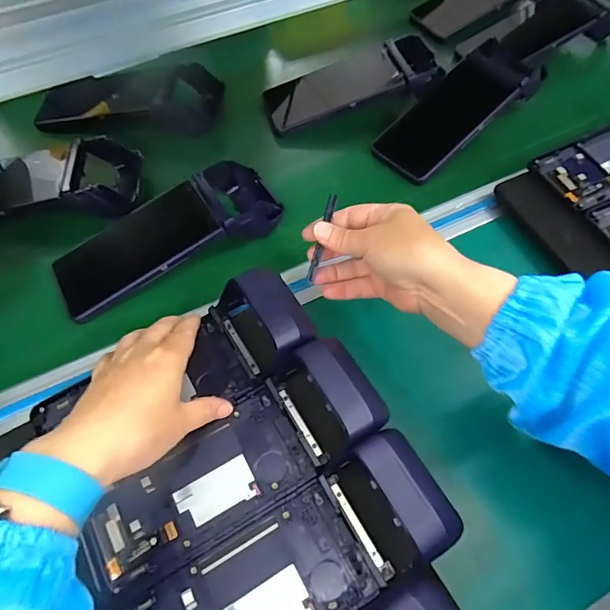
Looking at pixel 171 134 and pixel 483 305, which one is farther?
pixel 171 134

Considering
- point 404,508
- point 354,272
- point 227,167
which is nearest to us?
point 404,508

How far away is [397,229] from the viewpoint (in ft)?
1.04

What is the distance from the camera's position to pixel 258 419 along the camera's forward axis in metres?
0.36

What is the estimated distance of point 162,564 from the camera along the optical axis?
12.15 inches

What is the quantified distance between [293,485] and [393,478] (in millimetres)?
78

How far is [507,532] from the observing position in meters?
0.36

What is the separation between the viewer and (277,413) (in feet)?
1.18

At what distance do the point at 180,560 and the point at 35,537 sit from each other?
12.0 cm

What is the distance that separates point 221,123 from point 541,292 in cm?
42.6

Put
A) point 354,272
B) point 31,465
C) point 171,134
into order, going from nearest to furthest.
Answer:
point 31,465, point 354,272, point 171,134

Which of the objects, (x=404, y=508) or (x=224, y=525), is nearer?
(x=404, y=508)

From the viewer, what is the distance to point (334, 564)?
0.31m

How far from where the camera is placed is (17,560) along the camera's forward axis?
205 millimetres

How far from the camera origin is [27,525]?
0.22m

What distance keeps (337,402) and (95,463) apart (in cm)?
15.3

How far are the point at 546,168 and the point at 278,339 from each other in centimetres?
33.8

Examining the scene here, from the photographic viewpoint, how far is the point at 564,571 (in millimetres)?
330

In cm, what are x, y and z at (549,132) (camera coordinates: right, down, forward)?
(29.1, -20.6, 55.2)

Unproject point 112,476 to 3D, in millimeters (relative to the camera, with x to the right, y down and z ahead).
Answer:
(-105, 93, 252)

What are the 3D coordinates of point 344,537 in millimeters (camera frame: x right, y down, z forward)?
(27, 158, 316)

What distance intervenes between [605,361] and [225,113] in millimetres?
481

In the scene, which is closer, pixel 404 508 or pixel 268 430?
pixel 404 508
